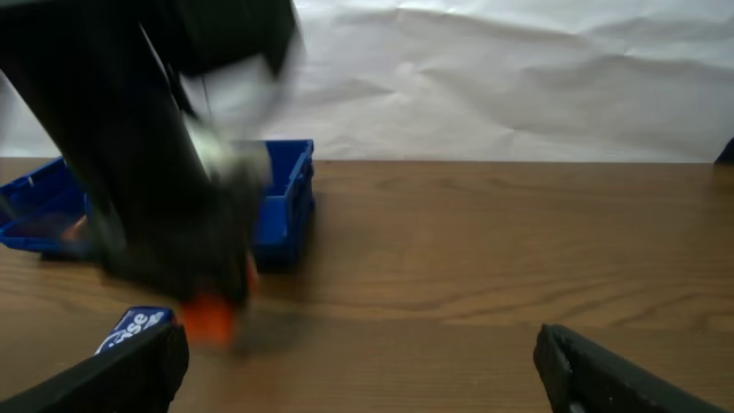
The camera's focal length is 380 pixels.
**Question:** Find the distance between the spot at [517, 187] and the camera.
**Answer:** 526 mm.

**Question:** At what distance from the camera does the spot at [630, 208] appear?
**Answer:** 474 mm.

**Question:** camera to the spot at [143, 225] distance pls
**Answer:** 191 mm.

**Question:** Distance of the spot at [690, 181] from the lens?
**Answer:** 535 mm.

**Question:** Give me the range from the camera to the spot at [141, 176].
**Answer:** 181 mm.

**Question:** I'm wondering how far the spot at [517, 187] is from the spot at [577, 104].
**Answer:** 157 mm.

**Question:** i need the depth for the spot at [615, 29]
**Answer:** 493 mm.

